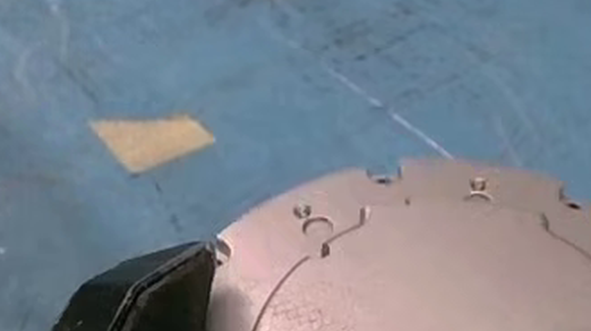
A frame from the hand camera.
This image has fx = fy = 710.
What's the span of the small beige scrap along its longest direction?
2.8 centimetres.
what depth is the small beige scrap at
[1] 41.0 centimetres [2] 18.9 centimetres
2
